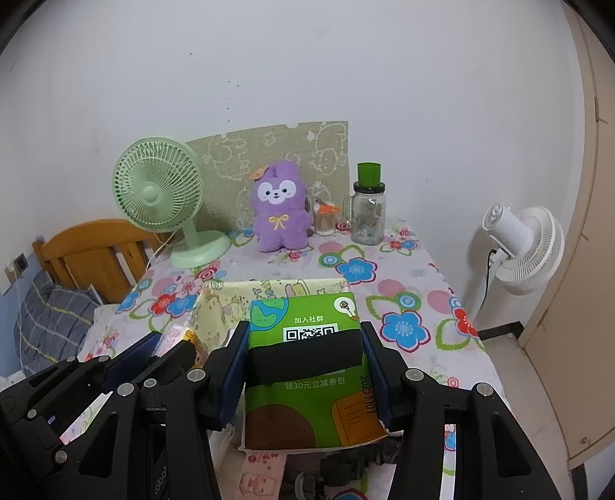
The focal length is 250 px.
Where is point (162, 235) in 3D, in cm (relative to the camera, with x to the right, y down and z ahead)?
(-43.6, -5.0, 65.3)

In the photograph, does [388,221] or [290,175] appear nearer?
[290,175]

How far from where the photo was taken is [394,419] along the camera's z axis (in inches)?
2.30

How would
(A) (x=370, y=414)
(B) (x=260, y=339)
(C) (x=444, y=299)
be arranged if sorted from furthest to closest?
(C) (x=444, y=299)
(B) (x=260, y=339)
(A) (x=370, y=414)

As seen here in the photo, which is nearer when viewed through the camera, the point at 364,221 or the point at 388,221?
the point at 364,221

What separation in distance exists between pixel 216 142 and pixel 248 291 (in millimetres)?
454

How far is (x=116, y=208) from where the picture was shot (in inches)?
25.02

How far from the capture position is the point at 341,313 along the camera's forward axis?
10.6 cm

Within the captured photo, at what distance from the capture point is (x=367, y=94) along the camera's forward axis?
517 millimetres

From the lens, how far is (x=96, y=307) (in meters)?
0.697

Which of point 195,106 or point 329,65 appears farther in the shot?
point 195,106

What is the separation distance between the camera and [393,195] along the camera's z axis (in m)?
0.651

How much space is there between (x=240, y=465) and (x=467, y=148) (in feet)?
2.753

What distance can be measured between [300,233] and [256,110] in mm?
331

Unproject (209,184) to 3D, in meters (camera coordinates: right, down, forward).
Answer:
(-0.271, -0.184, 0.633)

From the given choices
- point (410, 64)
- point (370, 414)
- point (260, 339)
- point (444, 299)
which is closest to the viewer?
point (370, 414)

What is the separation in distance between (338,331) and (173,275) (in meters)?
0.537

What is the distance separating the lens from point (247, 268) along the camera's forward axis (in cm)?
52.4

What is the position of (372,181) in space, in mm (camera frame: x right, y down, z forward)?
(138, -146, 497)

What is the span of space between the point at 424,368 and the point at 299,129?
1.870 ft

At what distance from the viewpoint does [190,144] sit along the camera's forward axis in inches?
22.55

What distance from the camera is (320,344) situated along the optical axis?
94 millimetres

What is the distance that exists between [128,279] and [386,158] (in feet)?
3.296
